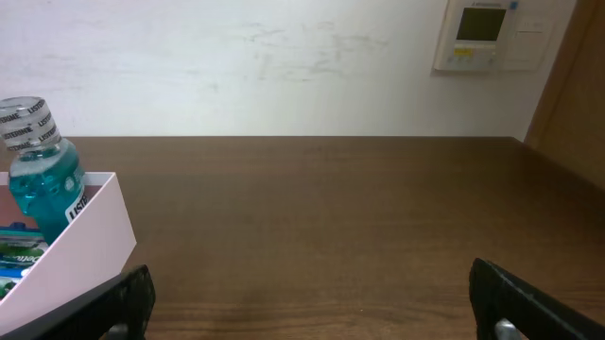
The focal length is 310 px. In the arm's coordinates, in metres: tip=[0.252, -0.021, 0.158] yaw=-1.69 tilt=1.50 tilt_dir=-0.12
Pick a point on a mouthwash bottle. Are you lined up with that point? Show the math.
Mouthwash bottle: pixel (47, 173)
Where the gripper would land if lowered vertically: below the image
Offset right in the image ~ -0.187 m
Offset up in the image ~ 0.128 m
Image right, in the arm's axes = (cos(yaw), sin(yaw)) = (cos(-1.69), sin(-1.69)) = (-0.119, -0.993)
Image up, in the arm's axes = (-sin(yaw), cos(yaw)) = (0.993, -0.119)
Move = offset right * image right + offset up * image up = -0.187 * (-0.119, -0.993) + 0.128 * (0.993, -0.119) = (0.149, 0.170) m
Goal = tip + move = (0.252, -0.021) + (0.149, 0.170) = (0.401, 0.149) m
Distance to move = sqrt(0.149**2 + 0.170**2) = 0.226 m
Lined up (within 0.02 m)? 0.226 >= 0.02, so no
